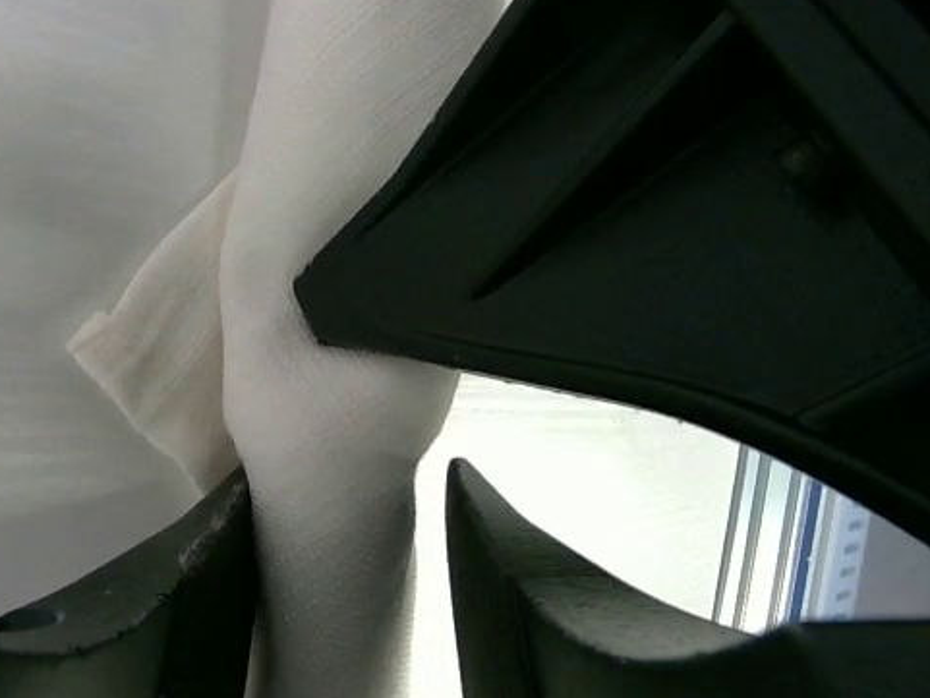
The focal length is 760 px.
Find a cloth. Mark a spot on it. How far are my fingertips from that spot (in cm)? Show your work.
Where the fingertips would meet: at (346, 475), depth ~ 14.9 cm
Cloth: at (385, 0), depth ~ 12.5 cm
Forward = object depth - fingertip depth = 12.5 - 14.9 = -2.4 cm
Right of the fingertips ~ 0.7 cm
Down from the fingertips ~ -8.2 cm
Straight-line distance = sqrt(forward**2 + right**2 + down**2) = sqrt((-2.4)**2 + 0.7**2 + (-8.2)**2) = 8.6 cm
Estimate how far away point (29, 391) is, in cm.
12.3
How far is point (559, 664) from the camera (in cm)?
6.4
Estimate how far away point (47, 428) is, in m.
0.13
